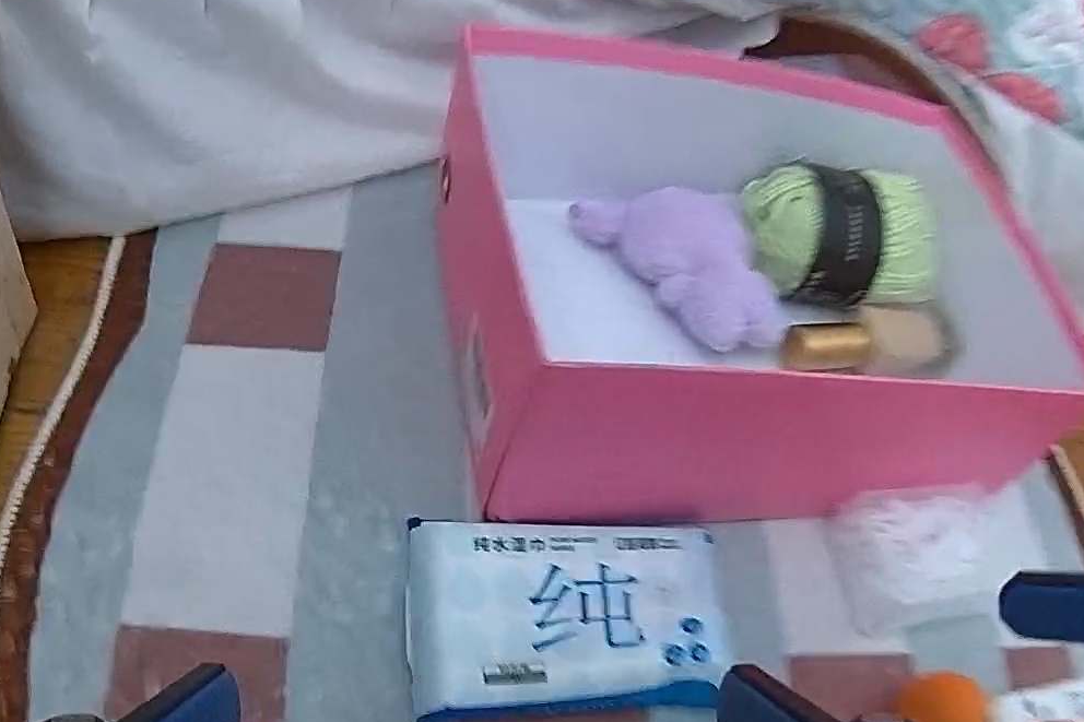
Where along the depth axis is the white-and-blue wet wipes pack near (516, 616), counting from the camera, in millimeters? It's 289 millimeters away.
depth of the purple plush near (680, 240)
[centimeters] Around 38.2 centimeters.
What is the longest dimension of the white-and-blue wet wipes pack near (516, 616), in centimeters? Around 11.8 centimeters, longest side.
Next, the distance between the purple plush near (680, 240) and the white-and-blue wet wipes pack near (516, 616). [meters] Looks like 0.210 meters.
